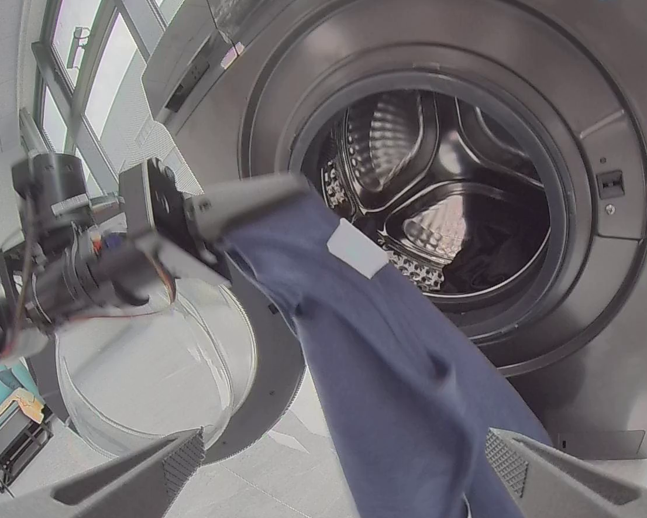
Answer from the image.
Query: Report the depth value at the point at 265,81. Tell me briefly.
Result: The point at 265,81 sits about 29.8 cm away.
Query: nearer the camera? the point at 571,44 or the point at 193,510
Tell me briefly.
Result: It looks like the point at 571,44 is nearer.
Query: Please compare the point at 350,161 and the point at 326,27 and say which is nearer to the camera. Tell me briefly.
Result: The point at 326,27 is nearer the lens.
Query: The point at 360,153 is less than 100 cm from camera, true? Yes or no?
Result: Yes.
Query: Camera distance of the point at 463,264? Tell me briefly.
Result: The depth is 43.8 cm.
Query: Find the distance between the point at 265,81 and the point at 360,153. Tell me briefly.
Result: Estimated: 34.4 cm.
